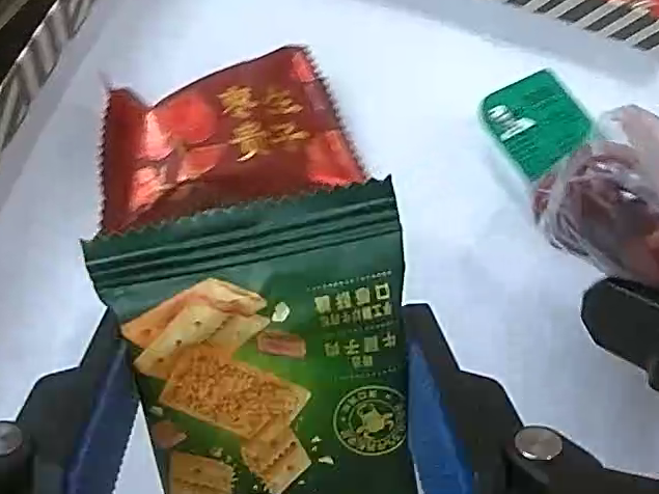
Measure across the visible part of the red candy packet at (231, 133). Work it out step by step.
True size ≈ 7.3 cm
Edges: (102, 160), (335, 112)
Size in pixels = √((335 − 102)² + (160 − 112)²) = 238 px
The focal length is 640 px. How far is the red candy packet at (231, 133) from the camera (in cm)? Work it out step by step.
Depth = focal length × true size / size in pixels = 640 × 7.3 / 238 = 19.6 cm
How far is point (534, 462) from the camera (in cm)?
7.1
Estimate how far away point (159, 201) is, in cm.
17.4
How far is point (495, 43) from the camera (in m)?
0.241
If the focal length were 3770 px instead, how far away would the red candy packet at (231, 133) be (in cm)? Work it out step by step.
Depth = focal length × true size / size in pixels = 3770 × 7.3 / 238 = 115.6 cm
